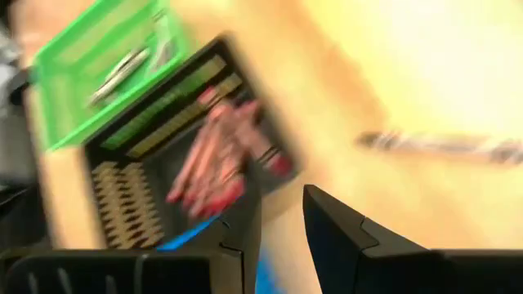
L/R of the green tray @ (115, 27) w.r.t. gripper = left
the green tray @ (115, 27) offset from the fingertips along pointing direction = 0.19 m
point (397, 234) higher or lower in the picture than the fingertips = lower
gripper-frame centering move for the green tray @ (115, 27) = 0.15 m left and 0.08 m up
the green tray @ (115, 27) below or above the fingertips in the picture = above
